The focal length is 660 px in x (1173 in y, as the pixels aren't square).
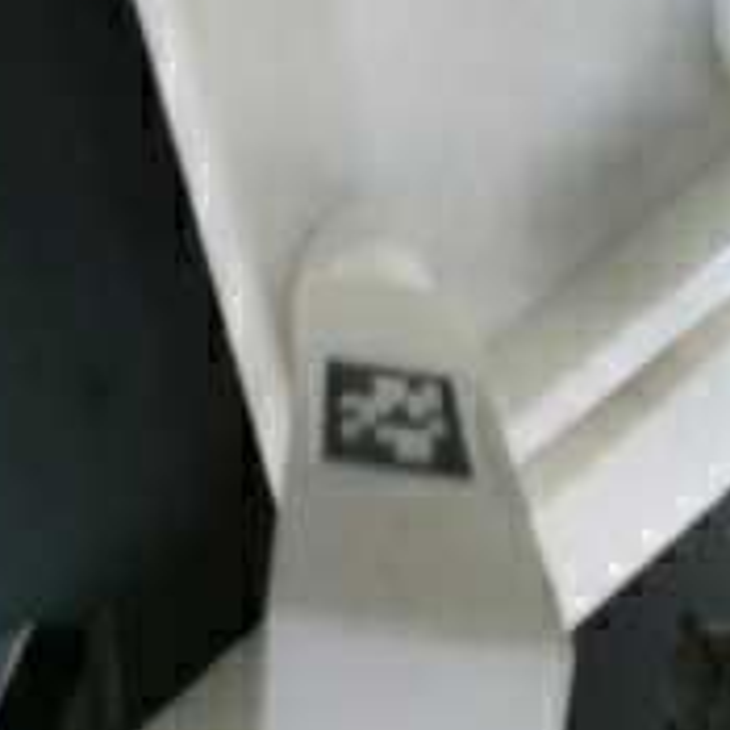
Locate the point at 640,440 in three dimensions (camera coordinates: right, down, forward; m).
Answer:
(0.065, 0.010, 0.157)

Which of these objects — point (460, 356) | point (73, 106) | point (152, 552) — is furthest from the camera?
point (152, 552)

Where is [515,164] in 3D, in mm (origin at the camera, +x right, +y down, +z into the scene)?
(38, -29, 168)

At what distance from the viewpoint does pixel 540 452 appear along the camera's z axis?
0.505ft

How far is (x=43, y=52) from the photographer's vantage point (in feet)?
0.477

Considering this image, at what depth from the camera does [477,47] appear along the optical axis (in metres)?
0.161

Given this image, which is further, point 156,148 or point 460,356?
point 156,148

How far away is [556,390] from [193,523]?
93 mm

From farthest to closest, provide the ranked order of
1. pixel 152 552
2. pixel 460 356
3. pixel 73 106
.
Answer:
pixel 152 552 → pixel 73 106 → pixel 460 356

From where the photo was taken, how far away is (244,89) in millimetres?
153

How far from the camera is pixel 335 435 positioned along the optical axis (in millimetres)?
92

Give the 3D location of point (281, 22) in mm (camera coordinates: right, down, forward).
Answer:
(-19, -45, 152)

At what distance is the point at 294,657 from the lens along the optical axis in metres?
0.069

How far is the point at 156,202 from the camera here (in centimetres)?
15.5

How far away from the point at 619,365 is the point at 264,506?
0.090 m

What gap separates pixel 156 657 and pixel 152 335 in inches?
1.98

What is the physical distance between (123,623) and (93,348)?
0.043m

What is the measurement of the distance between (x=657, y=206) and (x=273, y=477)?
4.34 inches

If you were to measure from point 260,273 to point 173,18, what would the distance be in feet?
0.154

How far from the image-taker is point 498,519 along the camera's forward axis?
0.084m

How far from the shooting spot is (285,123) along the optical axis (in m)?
0.156

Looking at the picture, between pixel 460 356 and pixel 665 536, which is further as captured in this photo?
pixel 665 536
